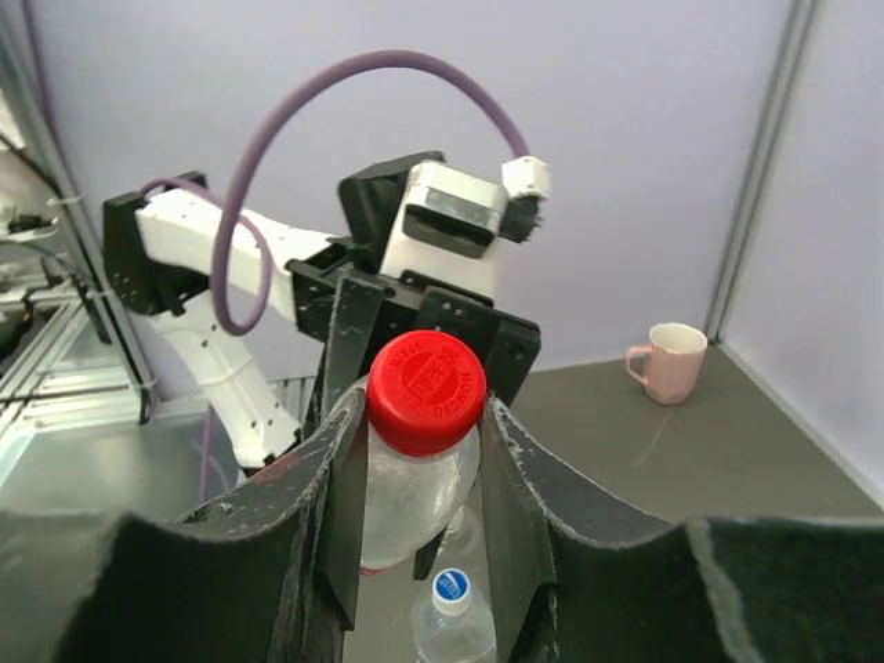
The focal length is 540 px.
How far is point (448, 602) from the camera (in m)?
0.408
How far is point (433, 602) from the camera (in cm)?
42.4
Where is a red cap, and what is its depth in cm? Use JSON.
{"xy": [424, 390], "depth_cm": 14.1}
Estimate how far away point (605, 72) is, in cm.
74.9
